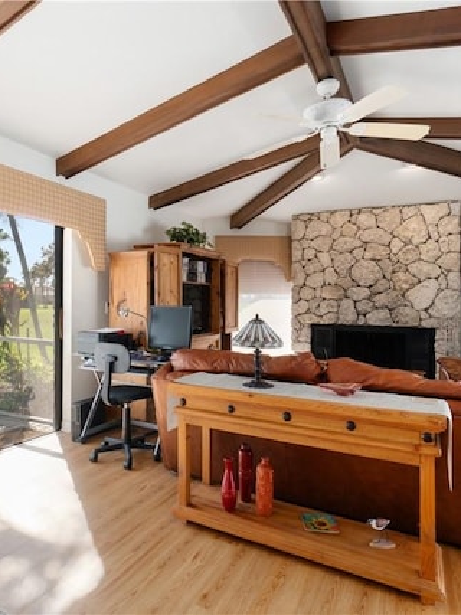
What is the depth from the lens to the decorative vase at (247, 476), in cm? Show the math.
Edge pixels: (244, 442), (247, 502)
True size across the line of sight ≈ 33.5 cm
Size in the image = √((247 − 244)² + (502 − 442)²) = 60 px
Focal length ≈ 410 px
Distance = focal length × true size / size in the image = 410 × 33.5 / 60 = 228.9 cm
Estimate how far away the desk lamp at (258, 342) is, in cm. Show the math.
Edge pixels: (251, 318), (269, 388)
True size across the line of sight ≈ 38.0 cm
Size in the image = √((269 − 251)² + (388 − 318)²) = 72 px
Distance = focal length × true size / size in the image = 410 × 38.0 / 72 = 216.4 cm
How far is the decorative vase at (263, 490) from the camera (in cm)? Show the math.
Edge pixels: (264, 457), (264, 516)
True size across the line of sight ≈ 30.7 cm
Size in the image = 516 − 457 = 59 px
Distance = focal length × true size / size in the image = 410 × 30.7 / 59 = 213.3 cm
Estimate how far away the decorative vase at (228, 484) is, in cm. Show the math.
Edge pixels: (229, 457), (228, 512)
True size across the line of sight ≈ 29.3 cm
Size in the image = √((229 − 228)² + (512 − 457)²) = 55 px
Distance = focal length × true size / size in the image = 410 × 29.3 / 55 = 218.4 cm
